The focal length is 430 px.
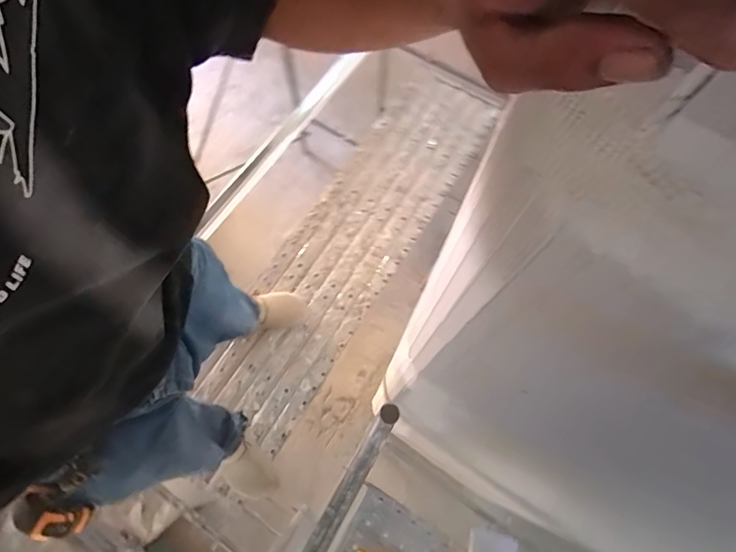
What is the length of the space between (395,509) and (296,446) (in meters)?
1.28

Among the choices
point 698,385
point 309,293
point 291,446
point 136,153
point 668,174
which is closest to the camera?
point 668,174

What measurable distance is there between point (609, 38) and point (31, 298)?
29.6 cm

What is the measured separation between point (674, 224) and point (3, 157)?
298 millimetres

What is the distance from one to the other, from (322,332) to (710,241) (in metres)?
1.27

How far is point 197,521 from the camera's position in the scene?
4.014ft

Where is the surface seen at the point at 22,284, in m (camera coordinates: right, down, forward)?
(-0.188, 0.005, 0.235)

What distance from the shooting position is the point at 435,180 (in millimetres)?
1638

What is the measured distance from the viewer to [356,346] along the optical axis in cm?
262.7

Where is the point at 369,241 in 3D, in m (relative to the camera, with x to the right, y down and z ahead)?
(0.007, -0.121, 1.525)

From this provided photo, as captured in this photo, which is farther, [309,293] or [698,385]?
[309,293]

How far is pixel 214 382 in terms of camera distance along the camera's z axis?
1.34 m

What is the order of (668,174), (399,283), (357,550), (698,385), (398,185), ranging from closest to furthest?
(668,174) < (698,385) < (357,550) < (398,185) < (399,283)

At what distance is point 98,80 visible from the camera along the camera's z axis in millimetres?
250

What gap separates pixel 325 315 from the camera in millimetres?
1417

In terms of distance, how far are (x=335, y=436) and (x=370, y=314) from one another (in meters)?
0.73

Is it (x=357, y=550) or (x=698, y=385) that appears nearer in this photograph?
(x=698, y=385)

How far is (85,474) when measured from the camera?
510mm

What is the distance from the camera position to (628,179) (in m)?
0.17

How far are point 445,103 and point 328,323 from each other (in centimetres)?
100.0

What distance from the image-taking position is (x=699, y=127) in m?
0.14

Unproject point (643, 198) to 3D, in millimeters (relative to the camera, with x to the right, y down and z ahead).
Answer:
(109, -31, 171)
